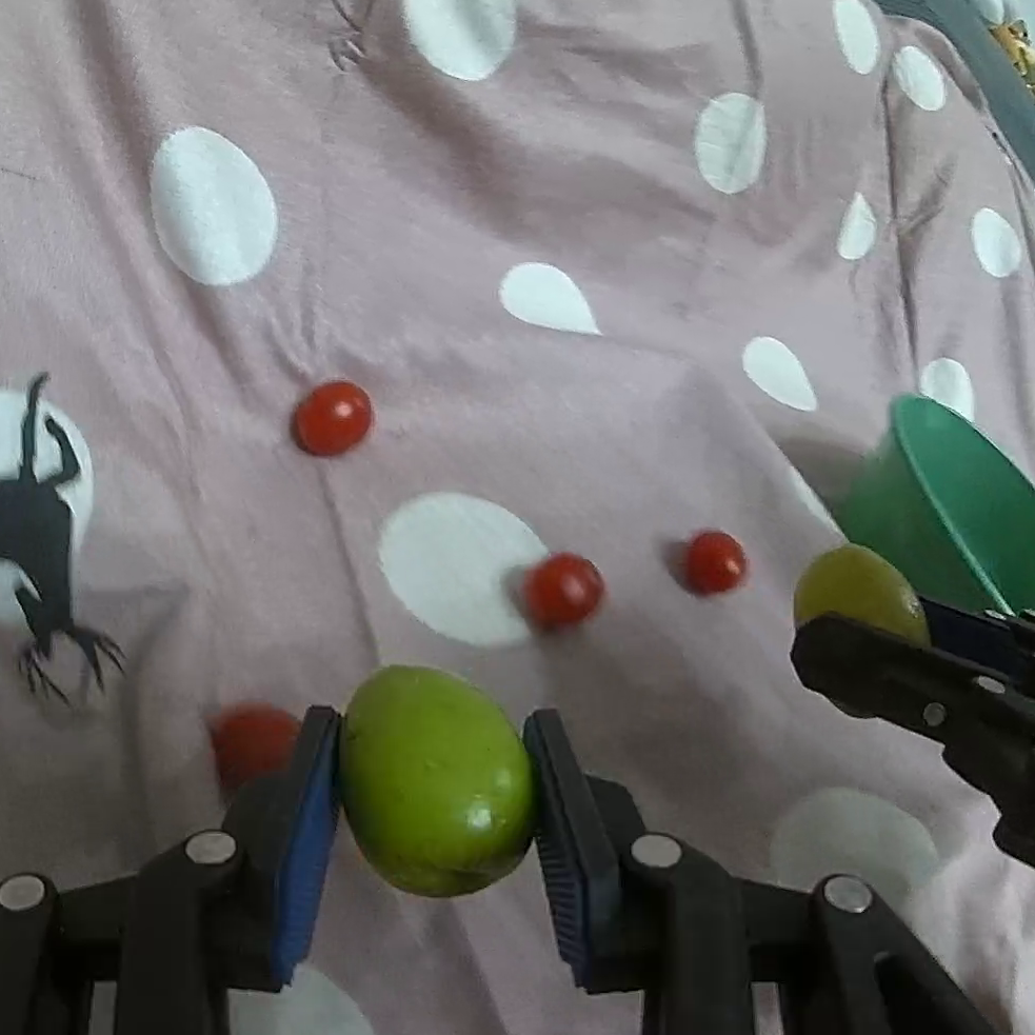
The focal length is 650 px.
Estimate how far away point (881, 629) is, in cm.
11.8
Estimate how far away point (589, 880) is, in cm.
7.3
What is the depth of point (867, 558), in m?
0.134
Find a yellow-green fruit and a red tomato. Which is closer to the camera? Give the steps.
Yellow-green fruit: pixel (437, 777), depth: about 9.4 cm
Red tomato: pixel (332, 420), depth: about 25.2 cm
Comparison: 9.4 < 25.2
Closer: yellow-green fruit
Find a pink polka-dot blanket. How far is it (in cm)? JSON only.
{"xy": [33, 202], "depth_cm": 18.1}
